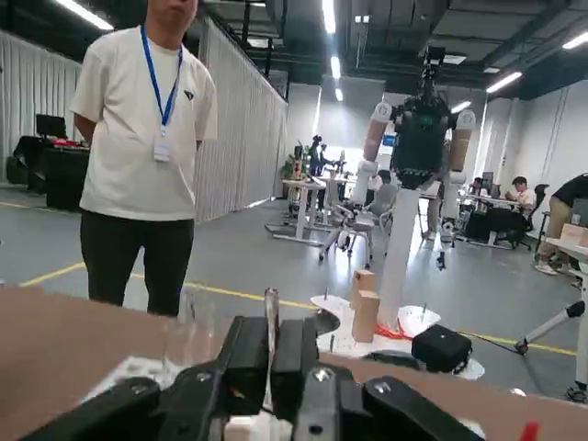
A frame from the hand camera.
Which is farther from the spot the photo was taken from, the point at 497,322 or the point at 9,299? point at 497,322
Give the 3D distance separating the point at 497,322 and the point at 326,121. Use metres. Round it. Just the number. 5.3
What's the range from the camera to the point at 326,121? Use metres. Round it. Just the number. 7.1
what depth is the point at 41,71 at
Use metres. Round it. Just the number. 6.2
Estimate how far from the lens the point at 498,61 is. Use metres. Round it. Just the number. 6.4
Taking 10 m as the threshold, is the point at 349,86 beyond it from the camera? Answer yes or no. No.
